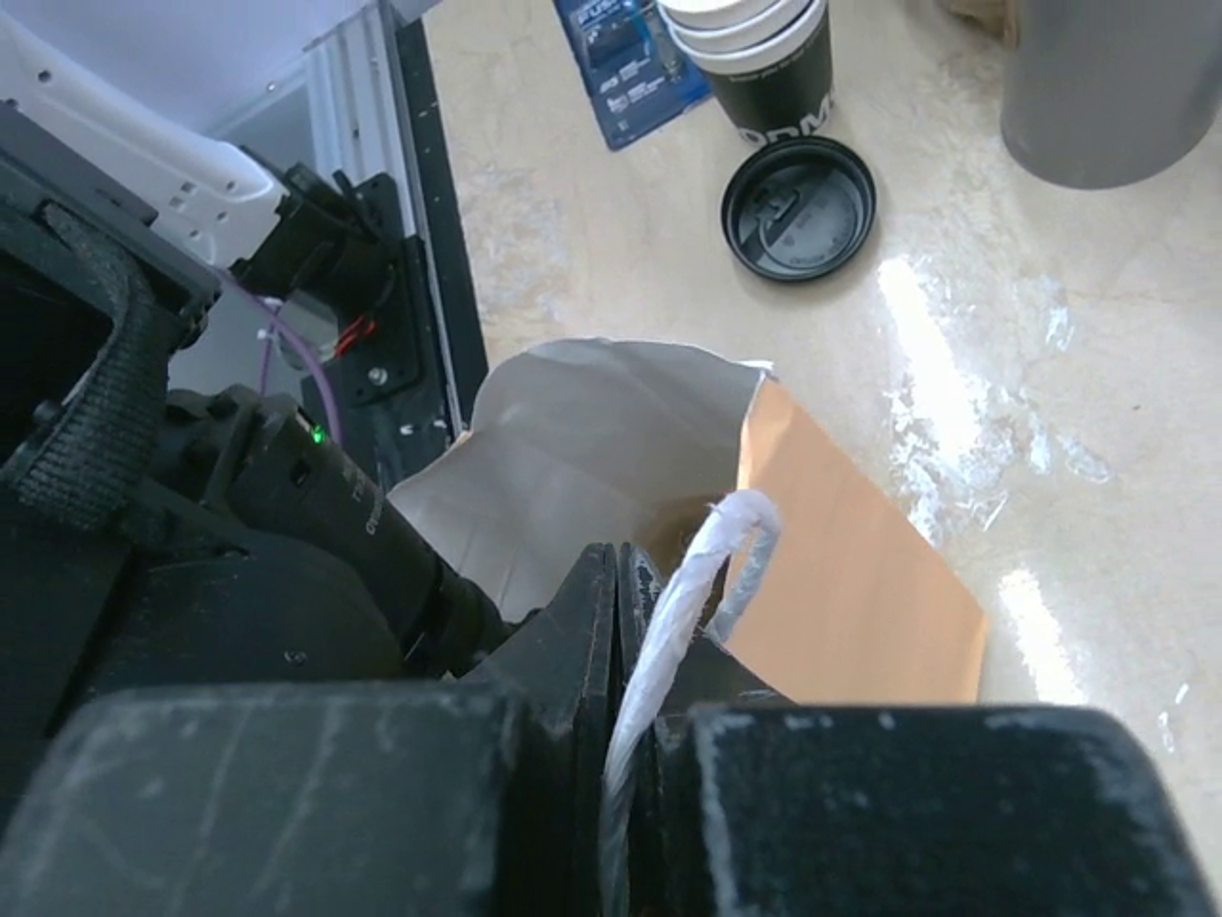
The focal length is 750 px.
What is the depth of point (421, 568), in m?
0.165
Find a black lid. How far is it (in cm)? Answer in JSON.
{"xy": [799, 199], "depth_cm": 46.7}
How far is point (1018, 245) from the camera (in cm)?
42.1
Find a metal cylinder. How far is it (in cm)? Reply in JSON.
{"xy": [1114, 81], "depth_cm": 33.9}
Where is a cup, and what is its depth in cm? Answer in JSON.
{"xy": [770, 85], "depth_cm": 42.0}
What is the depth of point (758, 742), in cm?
3.2
